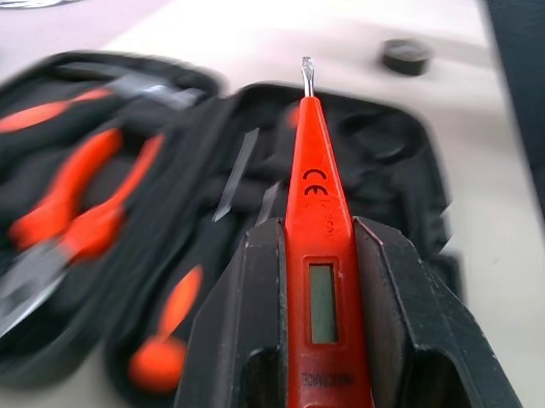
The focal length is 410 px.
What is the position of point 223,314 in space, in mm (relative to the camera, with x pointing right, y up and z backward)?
(-8, -17, -65)

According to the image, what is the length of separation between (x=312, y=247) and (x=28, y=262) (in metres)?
0.138

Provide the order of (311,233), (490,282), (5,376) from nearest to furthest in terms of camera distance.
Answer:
1. (311,233)
2. (5,376)
3. (490,282)

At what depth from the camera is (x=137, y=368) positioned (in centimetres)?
14.2

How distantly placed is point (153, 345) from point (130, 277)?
0.033 meters

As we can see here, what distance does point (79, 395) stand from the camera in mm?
154

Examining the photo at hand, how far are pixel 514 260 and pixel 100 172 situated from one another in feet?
0.771

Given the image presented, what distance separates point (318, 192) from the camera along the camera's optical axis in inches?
3.95

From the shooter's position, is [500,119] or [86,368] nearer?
[86,368]

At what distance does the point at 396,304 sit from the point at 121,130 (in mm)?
219

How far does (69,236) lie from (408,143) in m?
0.211

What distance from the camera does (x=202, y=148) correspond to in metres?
0.236

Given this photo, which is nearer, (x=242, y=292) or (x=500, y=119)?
(x=242, y=292)

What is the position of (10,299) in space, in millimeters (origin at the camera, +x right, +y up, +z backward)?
(-101, -37, -159)

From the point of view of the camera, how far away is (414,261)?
72mm

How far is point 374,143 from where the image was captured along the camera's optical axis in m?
0.280

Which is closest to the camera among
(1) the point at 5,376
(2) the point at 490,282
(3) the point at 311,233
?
(3) the point at 311,233

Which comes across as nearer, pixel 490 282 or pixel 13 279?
pixel 13 279

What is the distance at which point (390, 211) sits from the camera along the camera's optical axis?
23.0 centimetres

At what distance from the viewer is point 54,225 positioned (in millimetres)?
181

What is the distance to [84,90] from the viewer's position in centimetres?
27.2

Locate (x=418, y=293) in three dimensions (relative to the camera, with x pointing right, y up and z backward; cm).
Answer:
(2.3, -1.4, -6.5)

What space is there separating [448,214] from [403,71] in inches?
7.85
